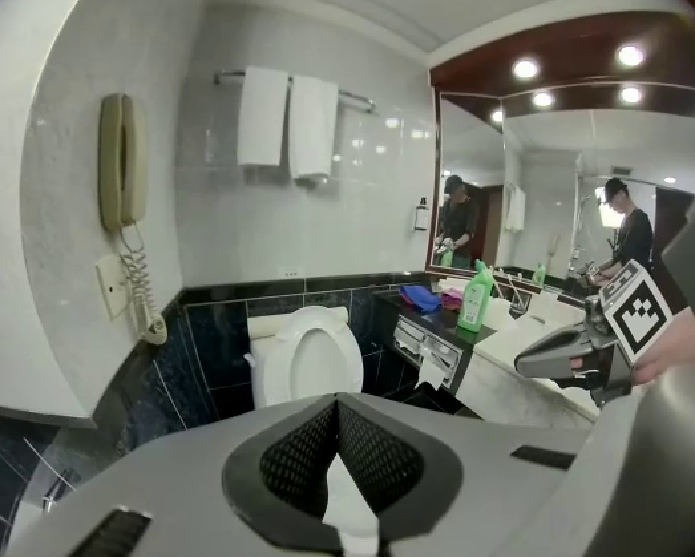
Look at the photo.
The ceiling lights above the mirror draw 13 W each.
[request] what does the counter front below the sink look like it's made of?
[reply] white marble or similar stone
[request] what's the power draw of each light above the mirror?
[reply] 13 W each
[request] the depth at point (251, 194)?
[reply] Roughly 63.2 cm
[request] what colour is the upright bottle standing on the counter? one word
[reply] green
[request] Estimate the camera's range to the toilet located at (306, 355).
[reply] Roughly 63.2 cm
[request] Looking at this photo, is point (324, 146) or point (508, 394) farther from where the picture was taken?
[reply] Point (324, 146)
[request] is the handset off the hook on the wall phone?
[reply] No, the handset is resting on its cradle.
